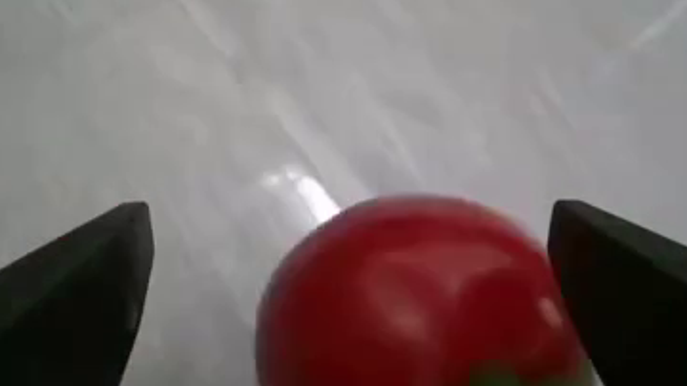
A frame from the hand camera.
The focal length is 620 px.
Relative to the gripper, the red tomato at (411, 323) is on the right.
